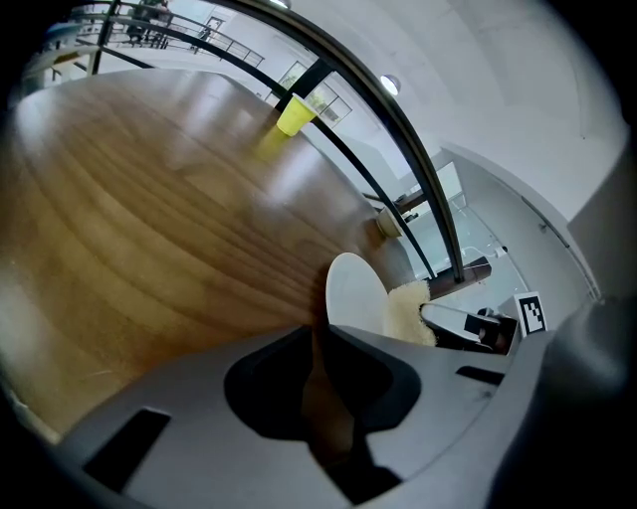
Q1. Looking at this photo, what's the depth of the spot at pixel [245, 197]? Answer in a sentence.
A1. Seen from the camera, the spot at pixel [245, 197] lies at a depth of 12 cm.

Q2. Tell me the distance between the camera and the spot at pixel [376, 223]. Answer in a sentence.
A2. The photo places the spot at pixel [376, 223] at a depth of 47 cm.

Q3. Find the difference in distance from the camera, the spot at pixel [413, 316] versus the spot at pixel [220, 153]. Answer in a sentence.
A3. Along the optical axis, the spot at pixel [413, 316] is offset behind the spot at pixel [220, 153] by 4 cm.

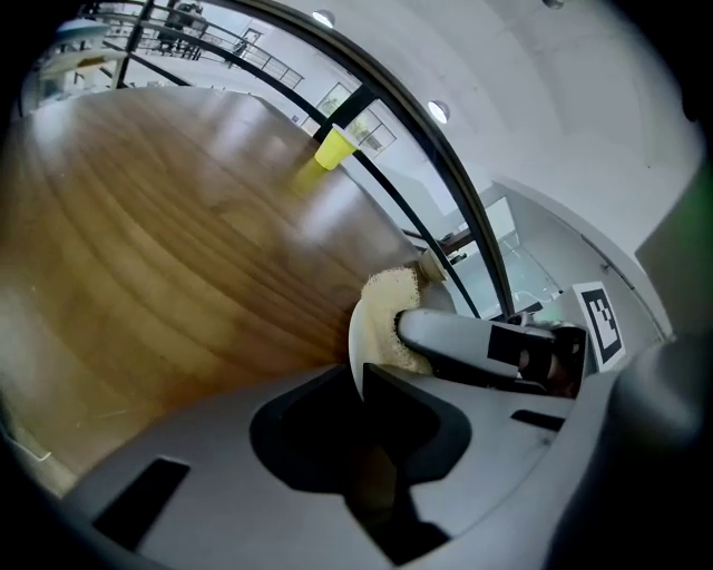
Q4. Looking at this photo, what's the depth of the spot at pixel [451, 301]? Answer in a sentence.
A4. Seen from the camera, the spot at pixel [451, 301] lies at a depth of 68 cm.

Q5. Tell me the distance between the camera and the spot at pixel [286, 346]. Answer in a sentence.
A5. The photo places the spot at pixel [286, 346] at a depth of 10 cm.

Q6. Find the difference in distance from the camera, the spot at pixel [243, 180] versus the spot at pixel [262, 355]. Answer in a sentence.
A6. Along the optical axis, the spot at pixel [243, 180] is offset behind the spot at pixel [262, 355] by 5 cm.

